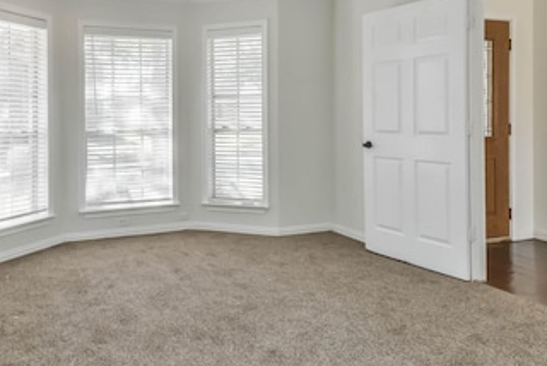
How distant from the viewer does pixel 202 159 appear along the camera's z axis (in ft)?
17.4

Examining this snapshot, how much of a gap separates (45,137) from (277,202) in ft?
7.94

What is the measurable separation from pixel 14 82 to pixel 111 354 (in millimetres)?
2657

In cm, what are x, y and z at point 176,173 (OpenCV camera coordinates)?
(-107, -11, 527)

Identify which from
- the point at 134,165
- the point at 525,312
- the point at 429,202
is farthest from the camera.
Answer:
the point at 134,165

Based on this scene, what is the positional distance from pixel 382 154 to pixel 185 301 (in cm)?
221

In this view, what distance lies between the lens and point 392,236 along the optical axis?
4.57 meters

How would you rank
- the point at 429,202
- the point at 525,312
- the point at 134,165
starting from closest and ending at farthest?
the point at 525,312, the point at 429,202, the point at 134,165

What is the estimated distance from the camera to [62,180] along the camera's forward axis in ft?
15.2

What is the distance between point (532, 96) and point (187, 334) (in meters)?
4.38

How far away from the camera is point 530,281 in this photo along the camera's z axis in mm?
4186

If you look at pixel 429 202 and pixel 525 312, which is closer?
pixel 525 312

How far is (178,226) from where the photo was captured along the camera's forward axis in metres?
5.35

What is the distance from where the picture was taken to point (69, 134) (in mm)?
4618

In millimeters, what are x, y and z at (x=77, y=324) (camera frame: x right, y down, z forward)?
(-1211, 857, 2989)

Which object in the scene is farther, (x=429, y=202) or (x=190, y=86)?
(x=190, y=86)

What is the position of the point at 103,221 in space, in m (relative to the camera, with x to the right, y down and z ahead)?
(-1.77, 0.39, 4.95)

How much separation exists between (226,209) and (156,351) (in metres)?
2.72

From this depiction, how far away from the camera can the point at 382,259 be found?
15.0 ft

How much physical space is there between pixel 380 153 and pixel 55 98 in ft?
10.1

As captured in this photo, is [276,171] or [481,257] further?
[276,171]

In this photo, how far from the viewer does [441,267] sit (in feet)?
13.7

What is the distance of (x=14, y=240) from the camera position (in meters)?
4.18
